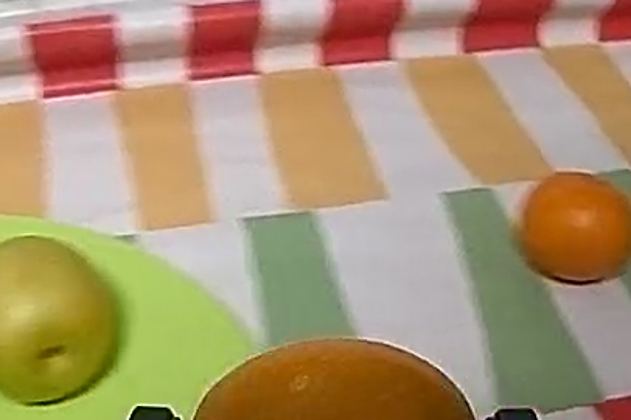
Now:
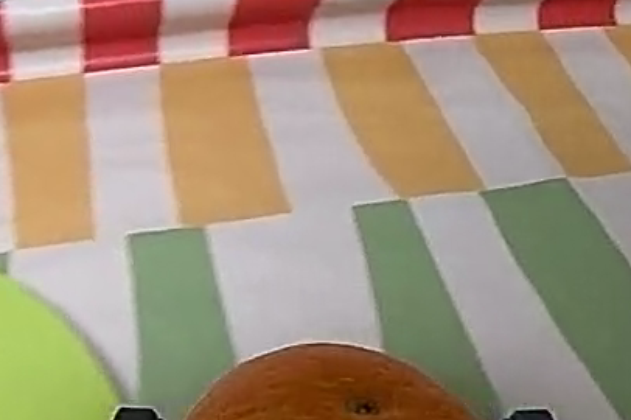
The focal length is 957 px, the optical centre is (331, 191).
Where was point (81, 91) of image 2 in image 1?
[188, 96]
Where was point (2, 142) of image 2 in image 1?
[118, 140]
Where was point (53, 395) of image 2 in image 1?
[191, 349]
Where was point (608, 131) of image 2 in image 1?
out of view
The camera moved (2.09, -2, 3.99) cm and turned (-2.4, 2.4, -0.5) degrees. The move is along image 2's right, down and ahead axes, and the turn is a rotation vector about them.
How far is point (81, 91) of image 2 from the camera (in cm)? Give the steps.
Same point in image 1: (188, 96)
Lens distortion: too large to triangulate
Depth by eye ≈ 38.9 cm
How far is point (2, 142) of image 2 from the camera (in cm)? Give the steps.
Same point in image 1: (118, 140)
Lens distortion: too large to triangulate
Depth by eye ≈ 35.9 cm
